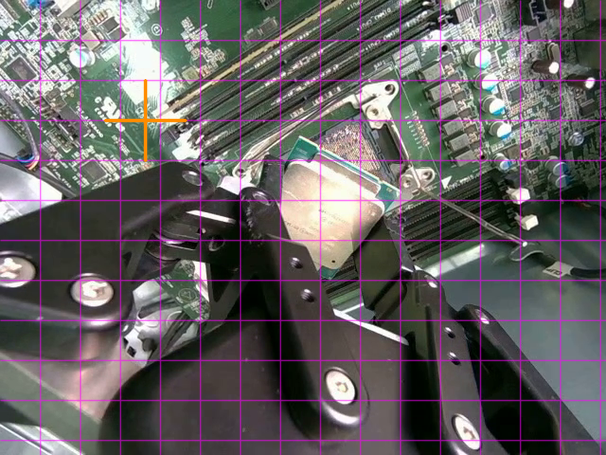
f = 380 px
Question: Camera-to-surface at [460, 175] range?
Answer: 221 mm

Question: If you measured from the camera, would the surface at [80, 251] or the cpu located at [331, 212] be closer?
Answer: The surface at [80, 251]

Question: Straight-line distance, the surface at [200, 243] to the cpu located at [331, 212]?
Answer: 55 mm

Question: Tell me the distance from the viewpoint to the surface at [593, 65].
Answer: 182 mm

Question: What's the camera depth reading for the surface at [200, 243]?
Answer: 109 mm

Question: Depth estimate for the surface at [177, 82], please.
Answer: 194 mm

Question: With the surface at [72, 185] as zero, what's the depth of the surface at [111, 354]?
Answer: -158 mm

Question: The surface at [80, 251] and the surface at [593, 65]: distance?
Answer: 232 mm

